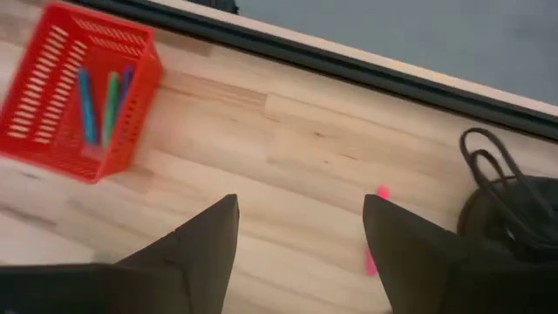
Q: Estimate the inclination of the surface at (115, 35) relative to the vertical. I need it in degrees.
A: 11
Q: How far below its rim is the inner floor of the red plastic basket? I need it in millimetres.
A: 54
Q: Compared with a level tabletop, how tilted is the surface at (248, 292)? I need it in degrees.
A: 0
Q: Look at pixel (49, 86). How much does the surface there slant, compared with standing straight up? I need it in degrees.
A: 7
